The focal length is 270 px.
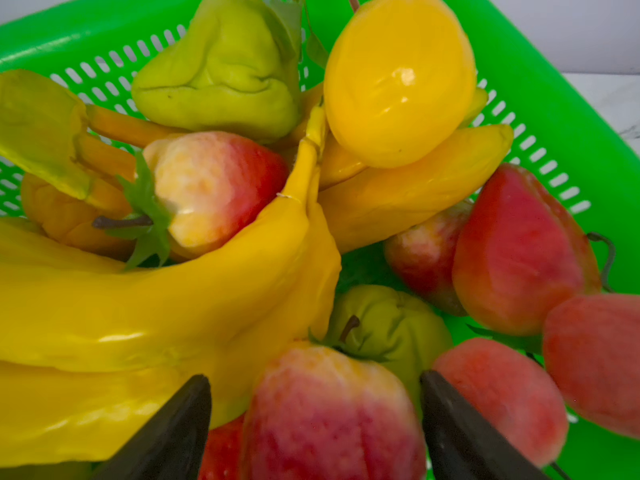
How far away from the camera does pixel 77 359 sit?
8.7cm

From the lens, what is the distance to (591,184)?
12.3 cm

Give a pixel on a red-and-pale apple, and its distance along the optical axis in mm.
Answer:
(327, 399), 76 mm

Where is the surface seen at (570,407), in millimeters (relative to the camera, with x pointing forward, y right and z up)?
(94, 83, -52)

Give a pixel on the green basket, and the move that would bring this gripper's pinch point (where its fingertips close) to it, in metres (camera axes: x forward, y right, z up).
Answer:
(597,124), offset (0.024, 0.124, 0.095)

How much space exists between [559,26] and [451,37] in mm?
255

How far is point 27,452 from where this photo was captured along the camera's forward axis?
0.10 meters

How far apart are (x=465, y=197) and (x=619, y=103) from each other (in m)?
0.25

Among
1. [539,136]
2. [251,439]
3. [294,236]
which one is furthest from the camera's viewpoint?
[539,136]

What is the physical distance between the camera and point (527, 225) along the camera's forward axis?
4.66 inches

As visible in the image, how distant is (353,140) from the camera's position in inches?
4.15

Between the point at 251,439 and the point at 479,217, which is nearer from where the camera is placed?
the point at 251,439

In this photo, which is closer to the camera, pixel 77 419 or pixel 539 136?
pixel 77 419

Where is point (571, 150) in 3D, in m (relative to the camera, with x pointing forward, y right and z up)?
(0.124, 0.113, 0.038)

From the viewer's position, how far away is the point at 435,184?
12.6 centimetres

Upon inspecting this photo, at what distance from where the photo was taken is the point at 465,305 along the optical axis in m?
0.13

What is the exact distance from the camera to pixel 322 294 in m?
0.12

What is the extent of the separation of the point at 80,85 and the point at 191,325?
5.29 inches

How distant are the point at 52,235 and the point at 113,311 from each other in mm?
77
